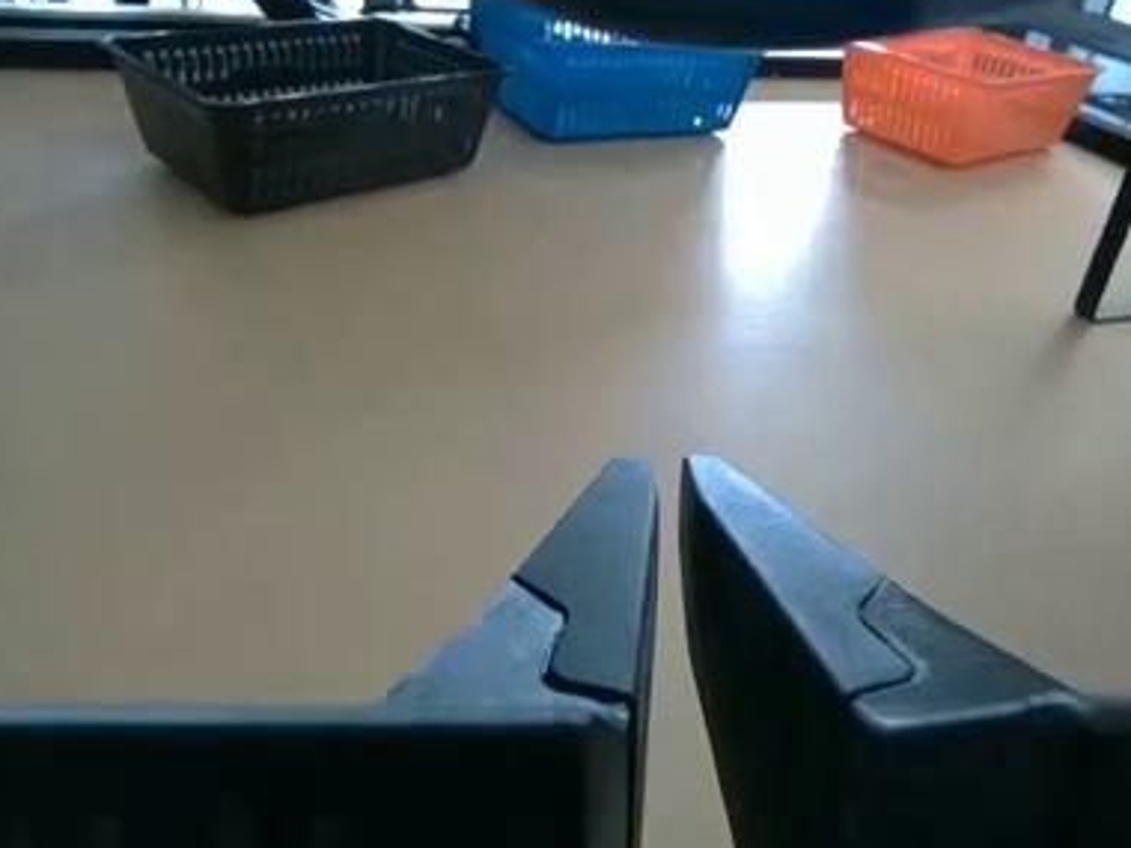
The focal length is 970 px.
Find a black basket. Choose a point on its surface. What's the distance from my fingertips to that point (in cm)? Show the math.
Where the fingertips would meet: at (696, 519), depth ≈ 10.9 cm
Black basket: at (305, 99), depth ≈ 40.6 cm
Forward = object depth − fingertip depth = 40.6 − 10.9 = 29.7 cm
Right of the fingertips ≈ -13.6 cm
Down from the fingertips ≈ -12.6 cm
Total distance = √(forward² + right² + down²) = √(29.7² + (-13.6)² + (-12.6)²) = 35.0 cm
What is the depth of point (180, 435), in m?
0.28
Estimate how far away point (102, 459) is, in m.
0.27
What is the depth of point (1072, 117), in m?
0.68
